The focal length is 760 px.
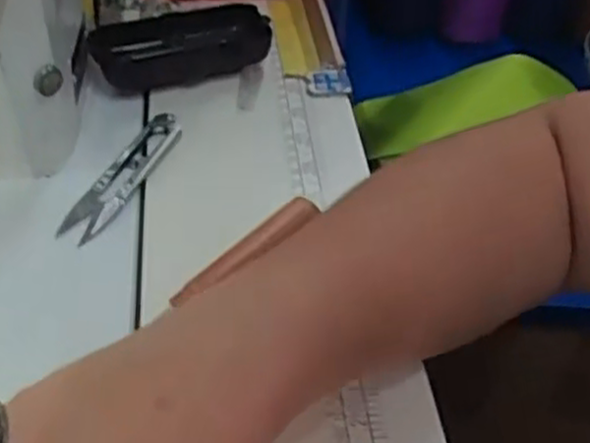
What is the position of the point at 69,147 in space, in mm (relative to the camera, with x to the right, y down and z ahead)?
(-122, -40, 400)

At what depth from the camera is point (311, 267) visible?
27.0cm

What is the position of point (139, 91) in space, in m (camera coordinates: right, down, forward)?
(-0.098, -0.082, 0.468)

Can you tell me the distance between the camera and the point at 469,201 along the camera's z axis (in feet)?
1.02

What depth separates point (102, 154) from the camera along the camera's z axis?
16.49 inches

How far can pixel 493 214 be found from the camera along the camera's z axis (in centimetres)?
31.5

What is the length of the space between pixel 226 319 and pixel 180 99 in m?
0.24

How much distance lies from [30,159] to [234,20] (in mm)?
176

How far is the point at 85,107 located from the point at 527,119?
0.25 metres

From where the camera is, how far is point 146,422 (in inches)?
8.49

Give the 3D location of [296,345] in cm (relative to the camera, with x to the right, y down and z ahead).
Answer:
(0.0, 3.9, 24.4)

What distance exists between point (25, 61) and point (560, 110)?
9.81 inches

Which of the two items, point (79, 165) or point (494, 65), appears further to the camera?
point (494, 65)

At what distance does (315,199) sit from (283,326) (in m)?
0.16

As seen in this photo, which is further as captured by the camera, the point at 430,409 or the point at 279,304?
the point at 430,409

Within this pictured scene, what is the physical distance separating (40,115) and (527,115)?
23.6cm

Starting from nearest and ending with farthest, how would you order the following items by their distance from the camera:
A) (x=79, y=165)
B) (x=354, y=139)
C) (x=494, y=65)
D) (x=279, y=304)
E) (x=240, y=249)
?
(x=279, y=304) → (x=240, y=249) → (x=79, y=165) → (x=354, y=139) → (x=494, y=65)

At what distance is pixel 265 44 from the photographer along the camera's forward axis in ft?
1.56

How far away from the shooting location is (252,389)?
0.23 metres

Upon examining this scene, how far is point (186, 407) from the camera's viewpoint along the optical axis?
22.0cm

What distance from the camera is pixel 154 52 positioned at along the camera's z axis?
1.568 feet

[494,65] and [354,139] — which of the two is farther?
[494,65]

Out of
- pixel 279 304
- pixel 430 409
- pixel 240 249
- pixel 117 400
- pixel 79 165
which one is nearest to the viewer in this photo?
pixel 117 400
